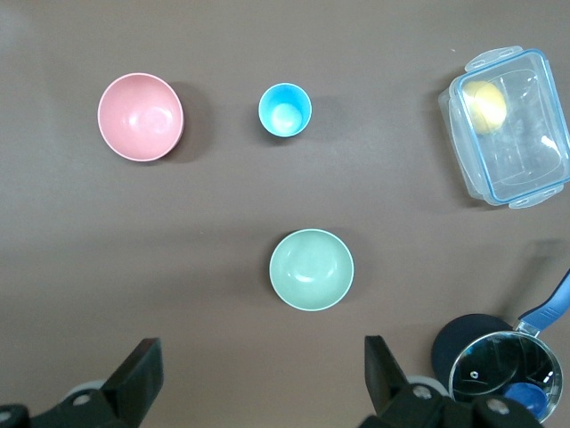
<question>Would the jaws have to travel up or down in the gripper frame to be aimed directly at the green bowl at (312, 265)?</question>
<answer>down</answer>
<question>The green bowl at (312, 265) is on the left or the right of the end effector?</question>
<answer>right</answer>
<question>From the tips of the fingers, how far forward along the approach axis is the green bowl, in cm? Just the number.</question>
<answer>43.3</answer>
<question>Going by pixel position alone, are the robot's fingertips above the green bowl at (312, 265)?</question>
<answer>no</answer>
